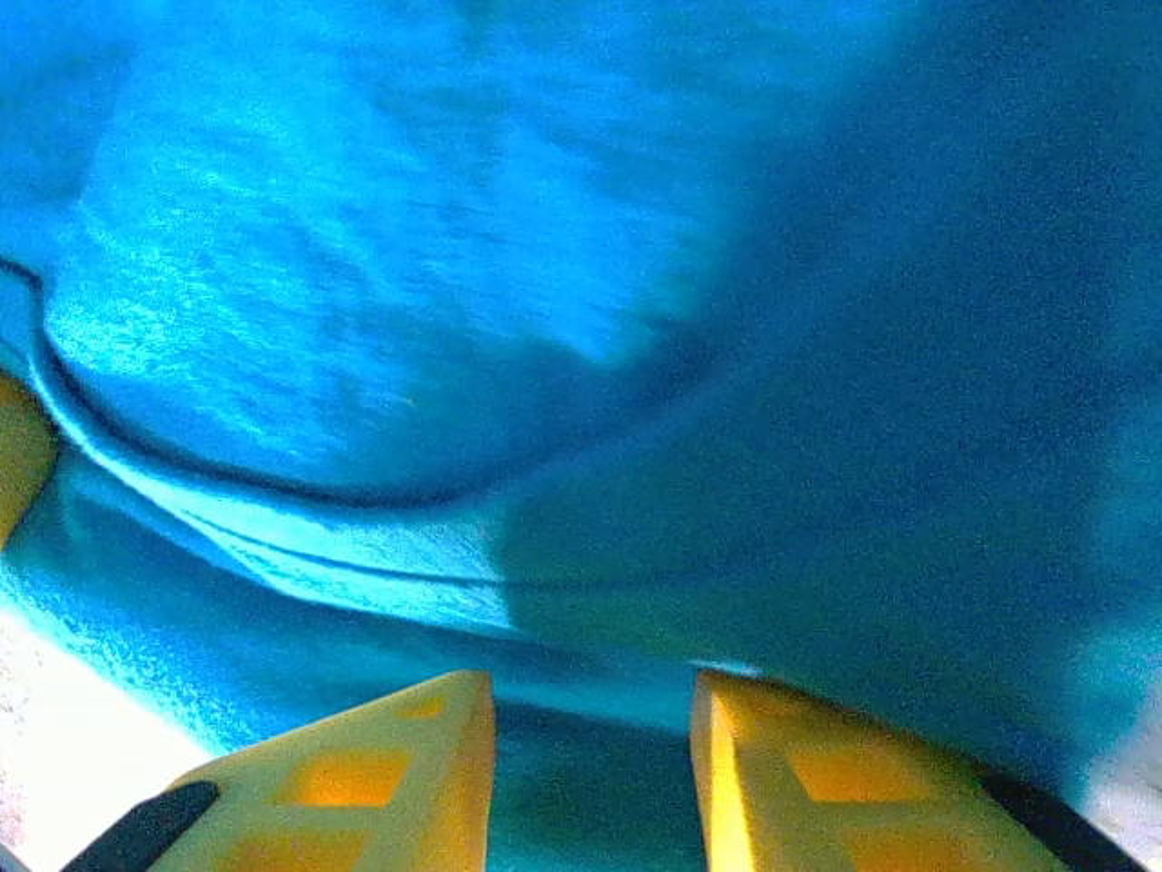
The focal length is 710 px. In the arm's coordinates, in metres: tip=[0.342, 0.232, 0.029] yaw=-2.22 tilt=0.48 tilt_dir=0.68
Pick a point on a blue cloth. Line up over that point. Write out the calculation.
Blue cloth: pixel (650, 344)
Spot straight below the gripper: (602, 695)
Error right in the picture: about 0.004 m
Error up in the picture: about 0.047 m
Picture right, in the arm's axes = (cos(yaw), sin(yaw)) = (cos(-2.22), sin(-2.22)) = (-0.605, -0.797)
Picture up, in the arm's axes = (-sin(yaw), cos(yaw)) = (0.797, -0.605)
Move = error right * picture right + error up * picture up = 0.004 * (-0.605, -0.797) + 0.047 * (0.797, -0.605) = (0.035, -0.032) m
New position = tip + move = (0.342, 0.232) + (0.035, -0.032) = (0.377, 0.200) m
Length of the move = sqrt(0.035^2 + (-0.032)^2) = 0.047 m
Lined up already (within 0.02 m)? 0.047 >= 0.02, so no
